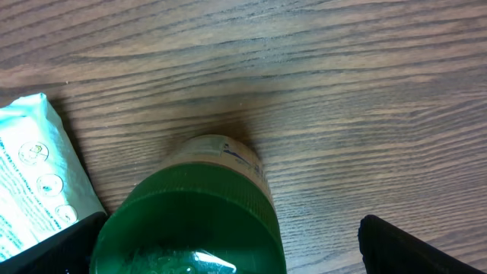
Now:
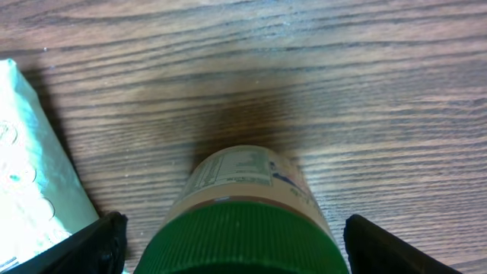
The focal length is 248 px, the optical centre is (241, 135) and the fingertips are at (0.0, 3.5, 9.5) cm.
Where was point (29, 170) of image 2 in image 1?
[57, 182]
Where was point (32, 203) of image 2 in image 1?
[59, 209]
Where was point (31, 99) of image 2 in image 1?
[58, 124]
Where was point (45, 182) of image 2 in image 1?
[69, 191]
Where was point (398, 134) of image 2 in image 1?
[355, 141]
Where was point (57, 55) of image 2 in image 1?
[77, 86]
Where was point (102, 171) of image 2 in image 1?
[114, 181]
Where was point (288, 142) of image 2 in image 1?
[267, 151]
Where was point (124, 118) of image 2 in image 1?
[132, 136]
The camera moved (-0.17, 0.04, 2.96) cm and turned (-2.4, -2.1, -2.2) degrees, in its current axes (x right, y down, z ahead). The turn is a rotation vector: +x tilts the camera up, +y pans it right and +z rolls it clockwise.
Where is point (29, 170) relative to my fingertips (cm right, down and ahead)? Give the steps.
In image 1: (57, 182)
Lens distortion: small
With the camera's turn undone = (57, 182) rotated by (2.4, 2.1, 2.2) degrees = (70, 164)
Shift in x = 70 - 29 = 41 px
Pixels from centre = 70 - 241 = -171 px
Depth = (focal length · move right - pixels from centre · move ahead) / shift = (248 · (-0.17) - (-171) · 2.96) / 41 = (-42.16 - (-506.16)) / 41 = 464 / 41 = 11.3 cm
Right of the camera = (x - centre x) · depth / focal length = (29 - 241) · 11.3 / 248 = -9.7 cm
Down from the camera = (y - centre y) · depth / focal length = (170 - 135) · 11.3 / 248 = 1.6 cm
Offset = (right, down, depth) - fingertips = (-9.7, 1.6, 11.3) - (0.0, 3.5, 9.5) = (-9.7, -1.9, 1.8) cm
Is that point where the fingertips would close? no
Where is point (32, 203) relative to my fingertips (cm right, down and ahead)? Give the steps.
In image 1: (59, 209)
Lens distortion: small
With the camera's turn undone = (59, 209) rotated by (2.4, 2.1, 2.2) degrees = (72, 190)
Shift in x = 72 - 32 = 40 px
Pixels from centre = 72 - 241 = -169 px
Depth = (focal length · move right - pixels from centre · move ahead) / shift = (248 · (-0.17) - (-169) · 2.96) / 40 = (-42.16 - (-500.24)) / 40 = 458.08 / 40 = 11.5 cm
Right of the camera ≈ -9.9 cm
Down from the camera ≈ 3.2 cm
Offset = (right, down, depth) - fingertips = (-9.9, 3.2, 11.5) - (0.0, 3.5, 9.5) = (-9.9, -0.3, 2.0) cm
Is that point where the fingertips would close? no
